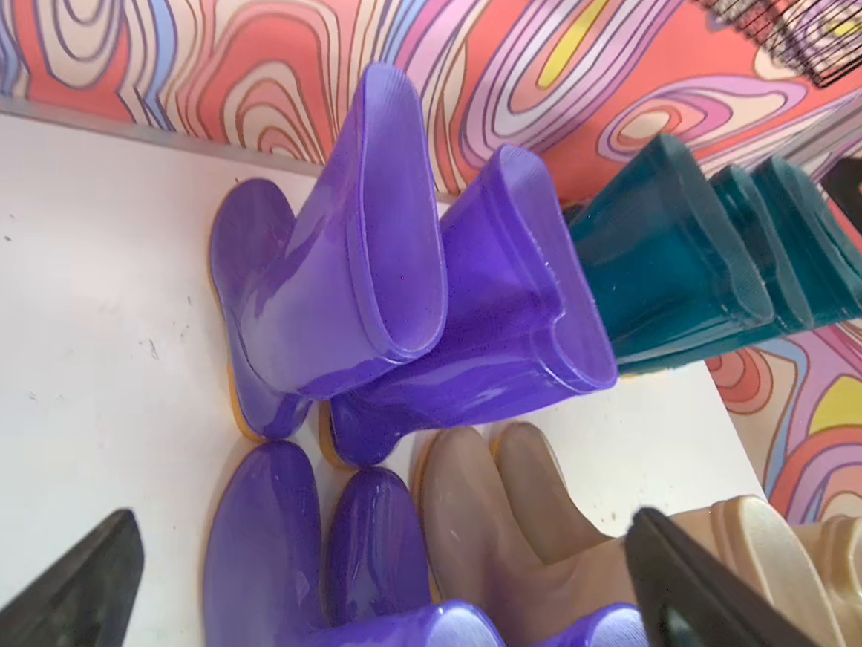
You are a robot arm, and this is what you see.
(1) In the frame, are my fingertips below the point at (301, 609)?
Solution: no
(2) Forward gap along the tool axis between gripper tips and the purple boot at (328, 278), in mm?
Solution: 149
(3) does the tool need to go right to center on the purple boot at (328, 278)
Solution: no
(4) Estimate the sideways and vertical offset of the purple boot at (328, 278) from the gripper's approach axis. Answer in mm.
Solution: 26 to the left / 30 down
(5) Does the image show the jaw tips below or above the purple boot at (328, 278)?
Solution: below
